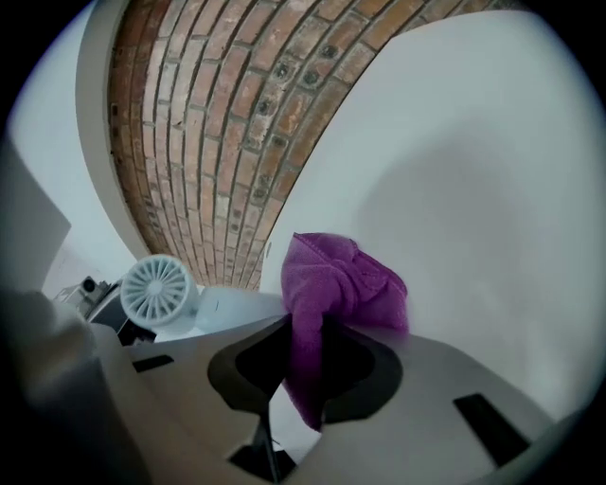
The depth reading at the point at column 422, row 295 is 7.5 cm.
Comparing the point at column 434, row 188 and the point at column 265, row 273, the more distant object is the point at column 265, row 273.
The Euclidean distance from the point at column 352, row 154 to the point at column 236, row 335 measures 23.2 cm.
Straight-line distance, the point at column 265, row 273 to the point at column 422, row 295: 48.3 cm.
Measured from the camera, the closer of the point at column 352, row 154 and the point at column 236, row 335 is the point at column 236, row 335.
